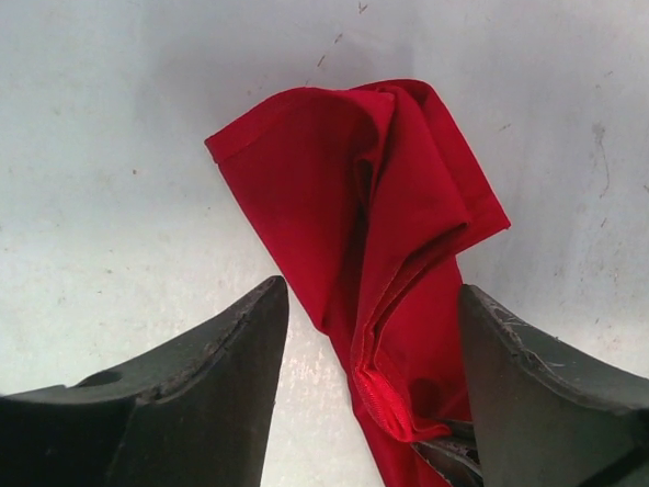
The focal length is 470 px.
Say whether pixel (x=0, y=165) is located less than 90 mm from the camera that shot this. Return a boolean. -> False
Depth to pixel (x=310, y=114), please. (Unit: millimeters) No need to be exact. -> 171
In this picture, how far from the camera is pixel (x=558, y=222) in millimeters? No need to be exact. -> 243
Distance of pixel (x=197, y=431) from camera < 190 mm? Return a boolean. -> True
Which of pixel (x=192, y=263) and pixel (x=618, y=391) is at the greater distance from the camera? -> pixel (x=192, y=263)
Can you estimate how far pixel (x=0, y=165) is from pixel (x=558, y=222) in millimeters? No need to be exact. -> 244
At what distance from the camera does pixel (x=254, y=207) appear in millimeters? No need to be exact. -> 185
